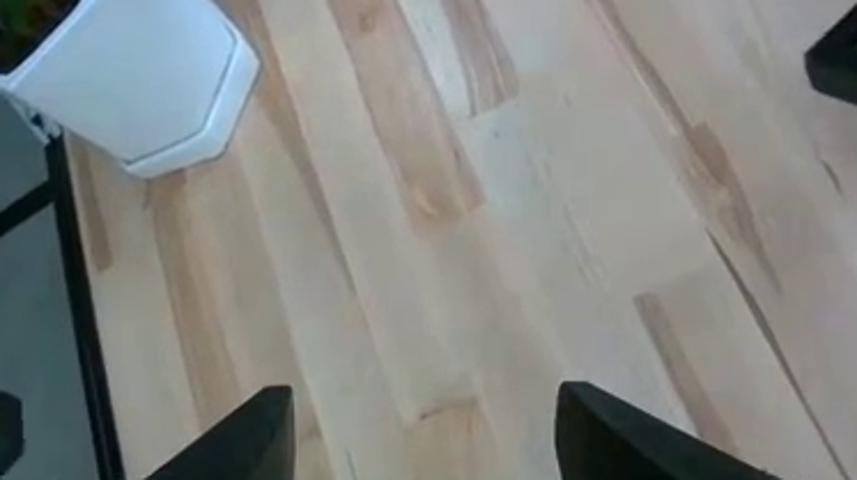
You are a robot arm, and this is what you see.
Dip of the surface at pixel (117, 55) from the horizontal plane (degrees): 84°
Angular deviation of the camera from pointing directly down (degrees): 28°
